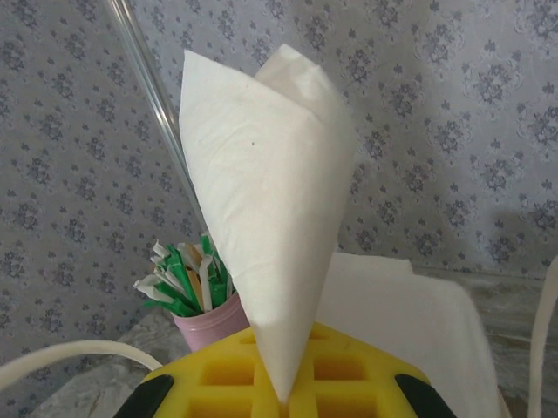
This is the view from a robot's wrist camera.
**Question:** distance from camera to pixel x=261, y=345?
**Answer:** 63 mm

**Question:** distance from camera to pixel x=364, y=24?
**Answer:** 492 mm

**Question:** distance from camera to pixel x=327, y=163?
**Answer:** 64 mm

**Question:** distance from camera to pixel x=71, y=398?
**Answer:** 575 mm

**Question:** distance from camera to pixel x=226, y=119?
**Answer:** 71 mm

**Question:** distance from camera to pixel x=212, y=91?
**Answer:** 75 mm

